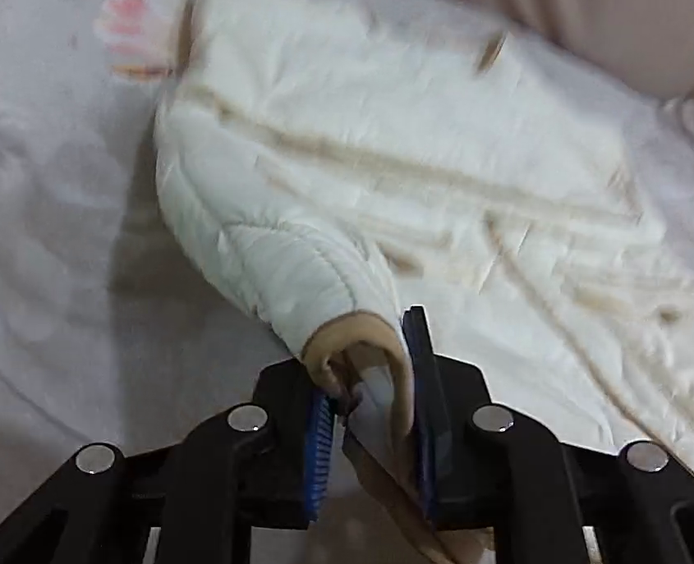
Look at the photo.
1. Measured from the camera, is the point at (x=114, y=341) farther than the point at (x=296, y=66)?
No.
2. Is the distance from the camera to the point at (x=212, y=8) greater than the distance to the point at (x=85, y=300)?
Yes.
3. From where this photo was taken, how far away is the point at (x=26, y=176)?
~249 mm.
